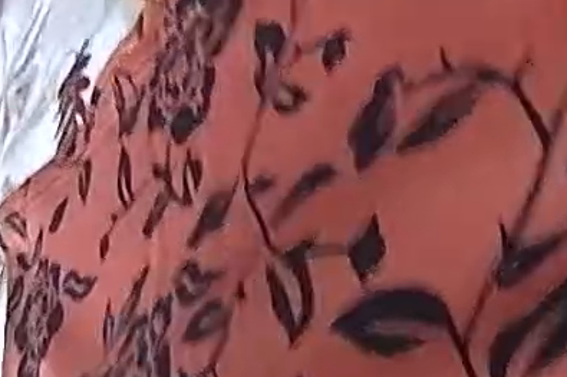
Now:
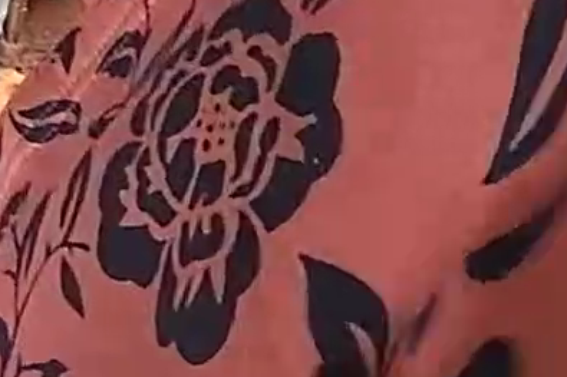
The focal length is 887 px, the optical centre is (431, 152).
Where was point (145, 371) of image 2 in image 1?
[438, 8]
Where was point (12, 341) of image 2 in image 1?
[287, 36]
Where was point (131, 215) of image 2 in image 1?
out of view
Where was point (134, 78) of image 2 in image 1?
out of view
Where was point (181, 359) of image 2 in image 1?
out of view
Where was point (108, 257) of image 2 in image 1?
out of view
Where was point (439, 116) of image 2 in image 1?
out of view
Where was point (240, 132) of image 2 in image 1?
out of view
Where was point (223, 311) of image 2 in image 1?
out of view
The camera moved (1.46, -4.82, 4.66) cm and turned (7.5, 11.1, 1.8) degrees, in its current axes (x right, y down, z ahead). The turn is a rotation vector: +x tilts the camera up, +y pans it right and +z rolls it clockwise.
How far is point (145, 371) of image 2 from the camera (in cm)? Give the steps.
In image 1: (438, 8)
Lens distortion: too large to triangulate
Depth by eye: about 16.3 cm
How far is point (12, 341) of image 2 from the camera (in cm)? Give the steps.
In image 1: (287, 36)
Lens distortion: too large to triangulate
Depth by eye: about 21.1 cm
